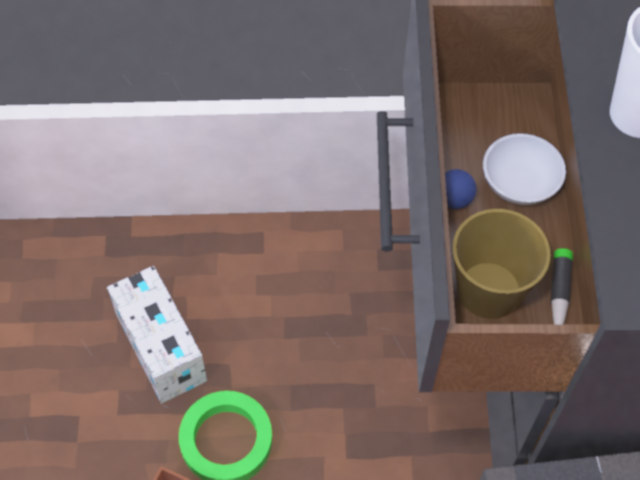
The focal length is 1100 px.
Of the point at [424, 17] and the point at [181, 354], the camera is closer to the point at [424, 17].
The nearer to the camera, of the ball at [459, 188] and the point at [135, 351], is the ball at [459, 188].
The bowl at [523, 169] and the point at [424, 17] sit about 0.2 m from each other.
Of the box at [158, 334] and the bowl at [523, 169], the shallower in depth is the bowl.
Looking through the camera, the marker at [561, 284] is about 1.0 m away.
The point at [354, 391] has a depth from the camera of 1.4 m.
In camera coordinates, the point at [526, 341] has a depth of 0.9 m.
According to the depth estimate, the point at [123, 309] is 1.3 m from the camera.
